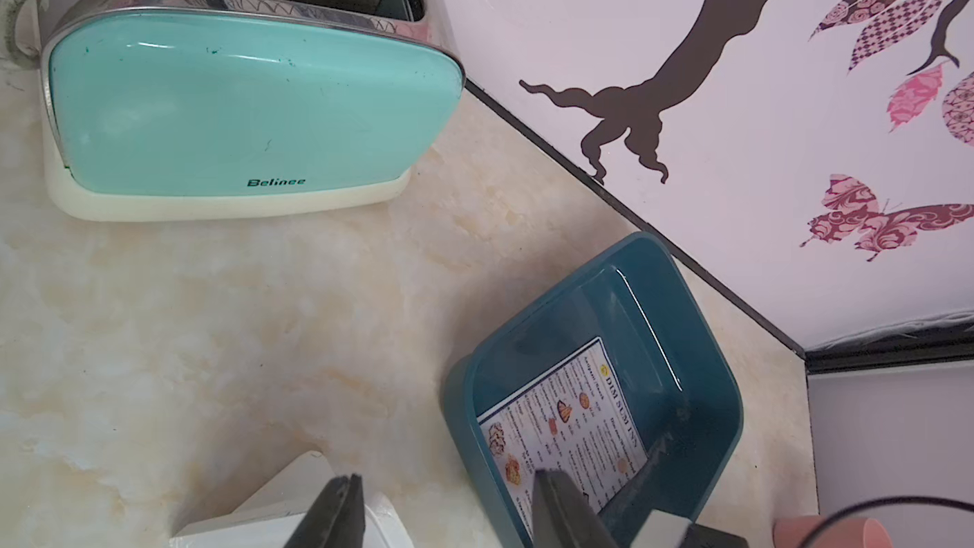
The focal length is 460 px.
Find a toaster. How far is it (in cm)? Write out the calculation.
Pixel: (266, 90)
Endpoints: (36, 33), (447, 19)
Span in pixels = √((447 − 36)² + (33 − 19)²) = 411 px
Physical span ≈ 21.8 cm
Depth = focal length × physical span / span in pixels = 460 × 21.8 / 411 = 24.4 cm
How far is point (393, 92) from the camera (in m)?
0.29
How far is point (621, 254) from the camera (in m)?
0.56
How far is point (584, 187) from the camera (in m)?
0.64
